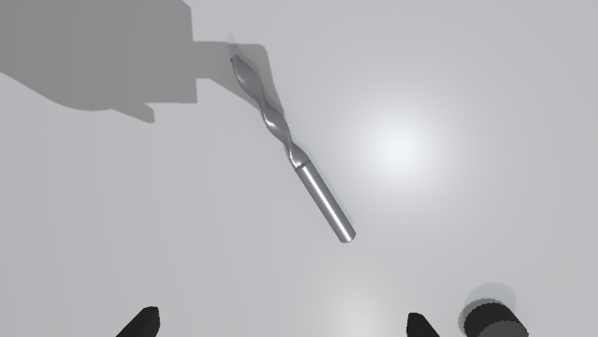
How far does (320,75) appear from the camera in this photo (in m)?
0.185

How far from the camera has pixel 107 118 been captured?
0.191 metres

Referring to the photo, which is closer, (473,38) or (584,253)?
(473,38)

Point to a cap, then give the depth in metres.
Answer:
(493,322), 0.213 metres

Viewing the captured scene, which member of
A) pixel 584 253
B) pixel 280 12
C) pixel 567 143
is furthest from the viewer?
pixel 584 253

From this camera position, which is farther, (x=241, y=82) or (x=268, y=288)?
(x=268, y=288)

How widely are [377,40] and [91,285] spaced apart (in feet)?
0.712

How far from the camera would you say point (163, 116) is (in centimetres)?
19.1

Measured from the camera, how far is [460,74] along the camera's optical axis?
18.5cm

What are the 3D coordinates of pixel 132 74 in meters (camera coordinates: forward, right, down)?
(0.185, -0.085, -0.048)

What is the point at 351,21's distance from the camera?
178 millimetres

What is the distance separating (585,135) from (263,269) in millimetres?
193

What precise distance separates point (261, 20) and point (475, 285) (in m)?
0.196

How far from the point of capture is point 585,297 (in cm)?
22.6

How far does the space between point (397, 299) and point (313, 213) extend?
78 mm

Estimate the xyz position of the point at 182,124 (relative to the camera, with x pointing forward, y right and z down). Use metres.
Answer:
(0.192, -0.061, -0.023)

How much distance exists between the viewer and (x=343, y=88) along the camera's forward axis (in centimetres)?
18.7

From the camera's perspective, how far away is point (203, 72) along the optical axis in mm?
185
